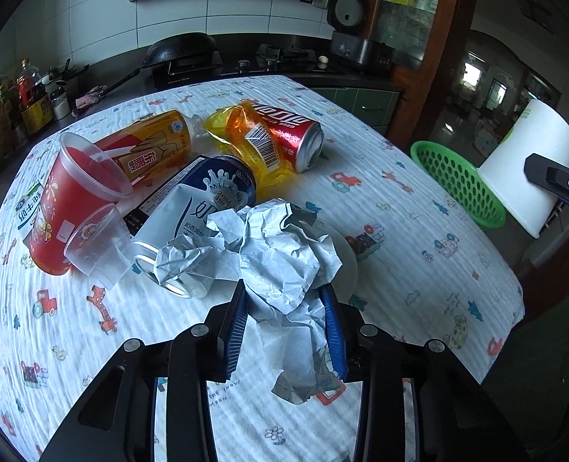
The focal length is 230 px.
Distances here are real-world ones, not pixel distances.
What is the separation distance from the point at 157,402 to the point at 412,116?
4.468ft

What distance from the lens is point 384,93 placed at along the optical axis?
896mm

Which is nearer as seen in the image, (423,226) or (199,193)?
(199,193)

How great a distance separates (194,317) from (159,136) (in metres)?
0.197

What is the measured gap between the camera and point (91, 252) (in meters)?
0.135

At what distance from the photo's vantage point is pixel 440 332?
6.53 inches

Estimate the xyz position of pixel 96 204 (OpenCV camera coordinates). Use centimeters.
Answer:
(-14.3, -2.0, 13.3)

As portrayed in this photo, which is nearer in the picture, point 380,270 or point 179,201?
point 179,201

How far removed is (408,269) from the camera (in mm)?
208

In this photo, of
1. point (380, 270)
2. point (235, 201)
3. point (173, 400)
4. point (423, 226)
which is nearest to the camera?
point (173, 400)

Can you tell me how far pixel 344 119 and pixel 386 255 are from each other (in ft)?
1.029

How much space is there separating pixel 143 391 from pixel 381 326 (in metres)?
0.175

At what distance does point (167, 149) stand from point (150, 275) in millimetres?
160

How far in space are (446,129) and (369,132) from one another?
153.33 inches

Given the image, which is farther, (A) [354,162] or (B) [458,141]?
(B) [458,141]

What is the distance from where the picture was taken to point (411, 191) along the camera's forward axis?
0.289m

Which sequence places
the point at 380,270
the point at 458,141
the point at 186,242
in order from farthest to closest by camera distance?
the point at 458,141 > the point at 380,270 > the point at 186,242

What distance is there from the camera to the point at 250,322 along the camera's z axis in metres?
0.163

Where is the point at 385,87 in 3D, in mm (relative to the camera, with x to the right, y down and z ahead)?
(477, -676, 870)

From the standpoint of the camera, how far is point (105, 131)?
329 mm

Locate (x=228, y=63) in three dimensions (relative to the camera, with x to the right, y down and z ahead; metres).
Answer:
(-0.223, -0.668, 0.729)

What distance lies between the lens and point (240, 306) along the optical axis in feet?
0.322

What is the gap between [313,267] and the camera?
0.352 ft
